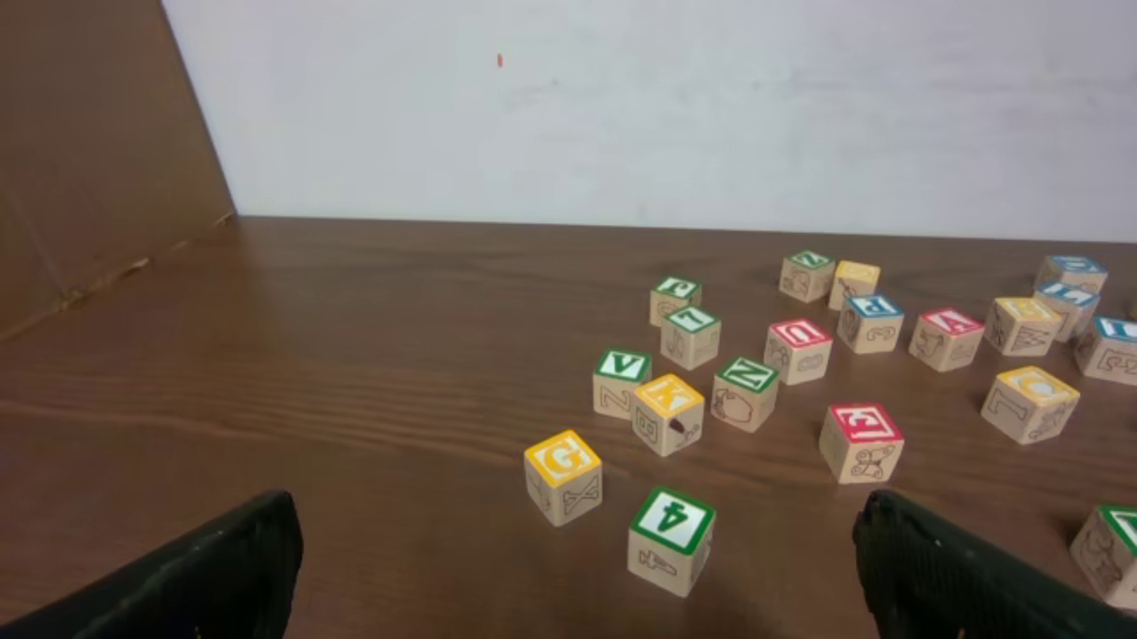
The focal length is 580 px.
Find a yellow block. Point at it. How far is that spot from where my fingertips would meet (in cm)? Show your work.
Where the fingertips would meet: pixel (566, 524), depth ≈ 9.5 cm
Yellow block: pixel (562, 458), depth ≈ 28.9 cm
Forward = object depth - fingertip depth = 28.9 - 9.5 = 19.4 cm
Right of the fingertips ≈ -0.4 cm
Down from the fingertips ≈ 3.6 cm
Total distance = √(forward² + right² + down²) = √(19.4² + (-0.4)² + 3.6²) = 19.7 cm
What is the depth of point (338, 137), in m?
0.628
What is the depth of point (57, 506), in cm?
31.4
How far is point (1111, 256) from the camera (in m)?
0.519
